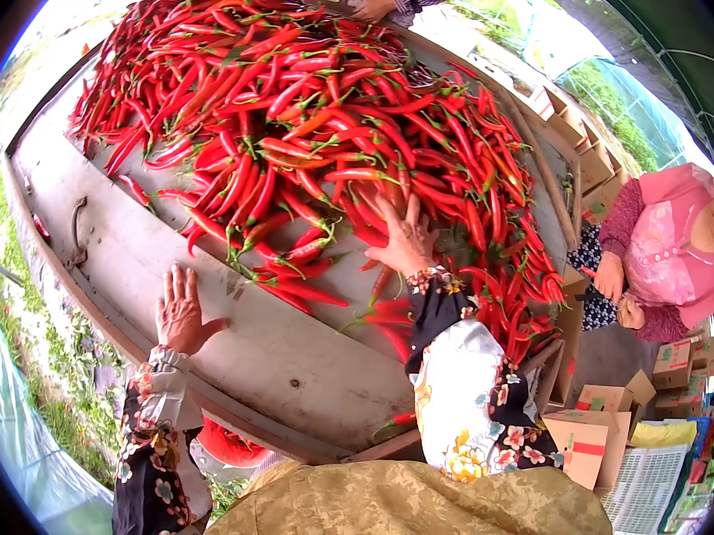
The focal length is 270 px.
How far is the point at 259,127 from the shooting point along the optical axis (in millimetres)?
446

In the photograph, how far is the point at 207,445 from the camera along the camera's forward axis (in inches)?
24.51

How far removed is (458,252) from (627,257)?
51.8cm

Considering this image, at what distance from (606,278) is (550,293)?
16.5 cm

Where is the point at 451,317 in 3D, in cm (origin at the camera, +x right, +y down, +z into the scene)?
(12.0, 6.4, 32.9)

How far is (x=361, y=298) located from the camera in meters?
0.472

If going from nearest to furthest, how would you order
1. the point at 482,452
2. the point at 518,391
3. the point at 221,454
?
the point at 482,452, the point at 518,391, the point at 221,454

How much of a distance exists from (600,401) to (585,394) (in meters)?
0.140

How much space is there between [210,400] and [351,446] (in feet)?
0.820

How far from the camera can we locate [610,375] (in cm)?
124.9

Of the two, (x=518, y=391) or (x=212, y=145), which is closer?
(x=518, y=391)

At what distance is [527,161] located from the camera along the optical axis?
0.681 metres

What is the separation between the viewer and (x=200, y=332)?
1.098 ft

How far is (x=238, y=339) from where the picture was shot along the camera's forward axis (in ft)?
1.308

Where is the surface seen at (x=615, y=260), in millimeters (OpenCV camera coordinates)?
(633, -18, 445)

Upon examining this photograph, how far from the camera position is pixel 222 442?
66.6cm

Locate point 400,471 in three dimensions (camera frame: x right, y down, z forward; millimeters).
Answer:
(42, 213, 223)

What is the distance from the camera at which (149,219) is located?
40.0 centimetres

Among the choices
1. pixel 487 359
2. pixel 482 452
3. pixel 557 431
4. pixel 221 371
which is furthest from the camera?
pixel 557 431

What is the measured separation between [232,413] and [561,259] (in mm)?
897

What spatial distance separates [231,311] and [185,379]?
0.514 feet

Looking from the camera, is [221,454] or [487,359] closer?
[487,359]

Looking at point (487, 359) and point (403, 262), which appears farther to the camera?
point (403, 262)
